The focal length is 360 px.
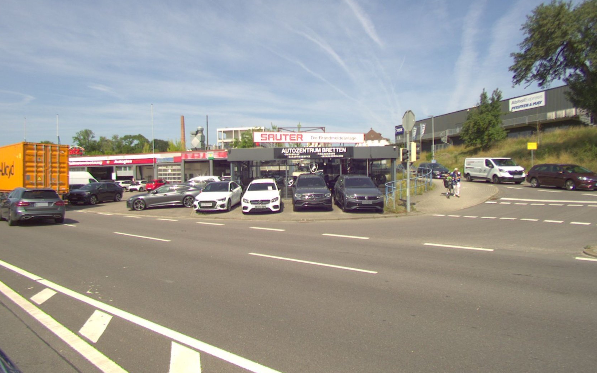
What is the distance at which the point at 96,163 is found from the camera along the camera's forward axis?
53.6 metres

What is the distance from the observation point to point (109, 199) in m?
27.6

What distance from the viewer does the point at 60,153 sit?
797 inches

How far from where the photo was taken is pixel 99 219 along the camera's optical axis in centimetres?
1720

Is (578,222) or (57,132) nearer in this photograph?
(578,222)

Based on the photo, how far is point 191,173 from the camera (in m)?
55.4

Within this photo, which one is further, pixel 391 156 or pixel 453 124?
pixel 453 124

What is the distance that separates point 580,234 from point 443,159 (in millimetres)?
52963

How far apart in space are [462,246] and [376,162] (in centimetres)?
1873

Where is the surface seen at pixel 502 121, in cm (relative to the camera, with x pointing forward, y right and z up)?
(5235, 2889, 899)

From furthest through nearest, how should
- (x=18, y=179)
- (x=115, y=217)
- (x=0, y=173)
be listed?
1. (x=0, y=173)
2. (x=18, y=179)
3. (x=115, y=217)

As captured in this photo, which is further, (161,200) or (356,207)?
(161,200)

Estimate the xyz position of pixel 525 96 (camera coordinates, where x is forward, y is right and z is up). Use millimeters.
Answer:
(57497, 35290, 13618)

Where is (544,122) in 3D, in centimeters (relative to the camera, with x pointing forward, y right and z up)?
(5309, 3520, 896)

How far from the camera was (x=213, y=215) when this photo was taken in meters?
17.6

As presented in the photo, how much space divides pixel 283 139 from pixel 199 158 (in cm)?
2723

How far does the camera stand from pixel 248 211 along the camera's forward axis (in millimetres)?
16388

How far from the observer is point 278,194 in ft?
57.3

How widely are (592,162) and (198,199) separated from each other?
31.7 metres

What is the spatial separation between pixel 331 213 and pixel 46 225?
12.2m

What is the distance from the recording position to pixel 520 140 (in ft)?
157

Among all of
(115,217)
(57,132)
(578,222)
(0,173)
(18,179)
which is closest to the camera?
(578,222)

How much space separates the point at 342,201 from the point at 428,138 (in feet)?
227
